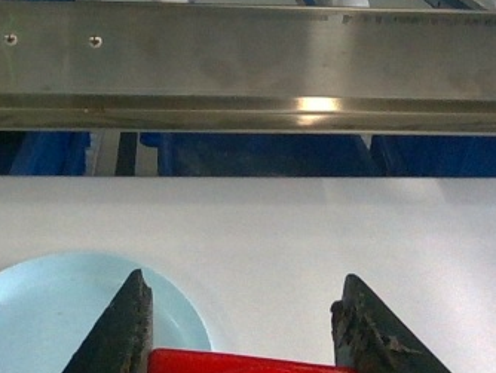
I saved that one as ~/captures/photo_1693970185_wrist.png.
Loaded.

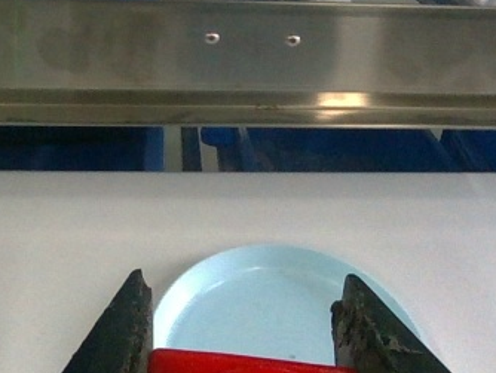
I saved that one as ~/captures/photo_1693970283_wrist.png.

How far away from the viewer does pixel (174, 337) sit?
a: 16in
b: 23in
a
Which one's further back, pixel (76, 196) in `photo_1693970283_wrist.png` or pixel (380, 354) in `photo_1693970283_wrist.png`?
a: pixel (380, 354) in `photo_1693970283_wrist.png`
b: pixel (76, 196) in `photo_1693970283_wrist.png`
b
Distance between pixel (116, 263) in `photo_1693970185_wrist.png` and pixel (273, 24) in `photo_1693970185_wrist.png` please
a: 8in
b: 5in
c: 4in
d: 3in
a
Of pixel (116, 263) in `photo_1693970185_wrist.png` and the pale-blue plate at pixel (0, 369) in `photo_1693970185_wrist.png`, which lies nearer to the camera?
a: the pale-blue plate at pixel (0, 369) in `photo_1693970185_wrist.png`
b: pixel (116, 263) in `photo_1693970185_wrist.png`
a
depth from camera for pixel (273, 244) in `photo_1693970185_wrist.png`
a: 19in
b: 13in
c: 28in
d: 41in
a
